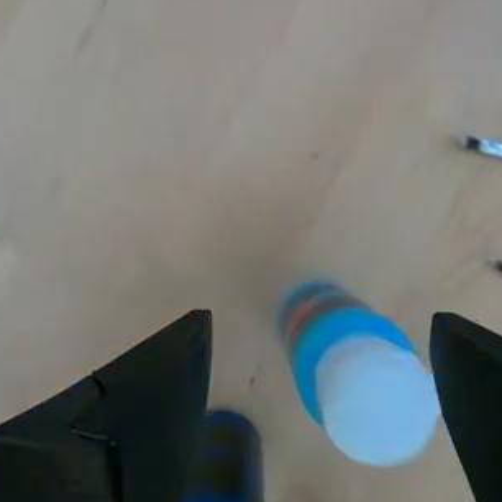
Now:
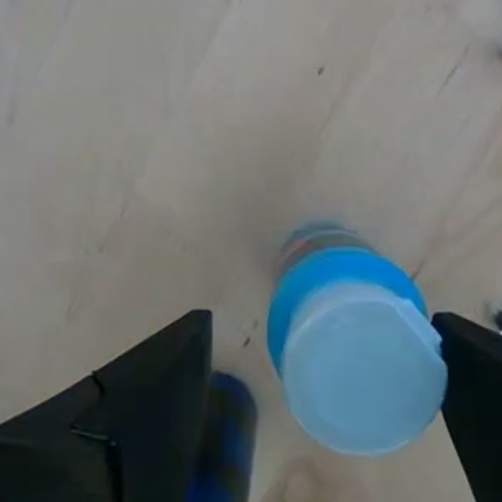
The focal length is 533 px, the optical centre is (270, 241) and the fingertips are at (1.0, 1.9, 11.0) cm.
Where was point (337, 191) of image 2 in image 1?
[329, 254]
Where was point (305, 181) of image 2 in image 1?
[303, 246]
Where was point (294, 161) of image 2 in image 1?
[293, 230]
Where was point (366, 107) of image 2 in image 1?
[352, 186]
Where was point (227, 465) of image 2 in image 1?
[243, 486]
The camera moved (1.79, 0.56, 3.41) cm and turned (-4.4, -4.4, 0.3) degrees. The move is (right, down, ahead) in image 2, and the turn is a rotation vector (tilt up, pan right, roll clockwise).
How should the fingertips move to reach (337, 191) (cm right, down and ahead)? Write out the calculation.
In image 1: (329, 254)
Lens distortion: small
Without the rotation = (329, 254) rotated by (4.4, 4.4, -0.3) degrees = (371, 213)
Parallax in x = 371 - 337 = 34 px
Pixels from centre = 371 - 270 = 101 px
Depth = (focal length * move right - pixels from centre * move ahead) / parallax = (533 * 1.79 - 101 * 3.41) / 34 = (954.07 - 344.41) / 34 = 609.66 / 34 = 17.9 cm
Right of the camera = (x - centre x) * depth / focal length = (337 - 270) * 17.9 / 533 = 2.3 cm
Down from the camera = (y - centre y) * depth / focal length = (191 - 241) * 17.9 / 533 = -1.7 cm
From the fingertips = (right, down, depth) - fingertips = (2.3, -1.7, 17.9) - (1.0, 1.9, 11.0) = (1.3, -3.6, 6.9) cm
If I closed now, would that point be between the fingertips? no
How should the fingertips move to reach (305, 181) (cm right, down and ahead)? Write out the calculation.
In image 1: (303, 246)
Lens distortion: small
Without the rotation = (303, 246) rotated by (4.4, 4.4, -0.3) degrees = (344, 205)
Parallax in x = 344 - 305 = 39 px
Pixels from centre = 344 - 270 = 74 px
Depth = (focal length * move right - pixels from centre * move ahead) / parallax = (533 * 1.79 - 74 * 3.41) / 39 = (954.07 - 252.34) / 39 = 701.73 / 39 = 18.0 cm
Right of the camera = (x - centre x) * depth / focal length = (305 - 270) * 18.0 / 533 = 1.2 cm
Down from the camera = (y - centre y) * depth / focal length = (181 - 241) * 18.0 / 533 = -2.0 cm
From the fingertips = (right, down, depth) - fingertips = (1.2, -2.0, 18.0) - (1.0, 1.9, 11.0) = (0.2, -3.9, 7.0) cm
If I closed now, would that point be between the fingertips? no
